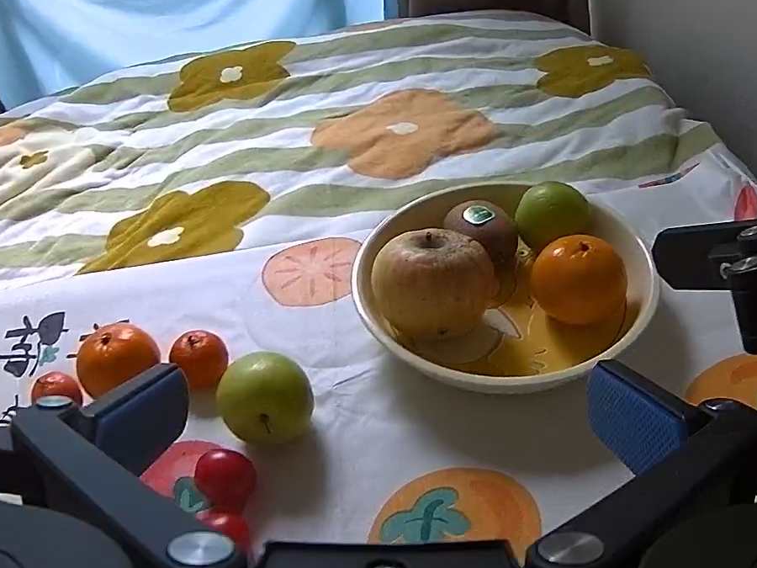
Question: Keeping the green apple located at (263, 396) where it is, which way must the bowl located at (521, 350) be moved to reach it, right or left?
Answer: Left

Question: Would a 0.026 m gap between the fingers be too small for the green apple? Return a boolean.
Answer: True

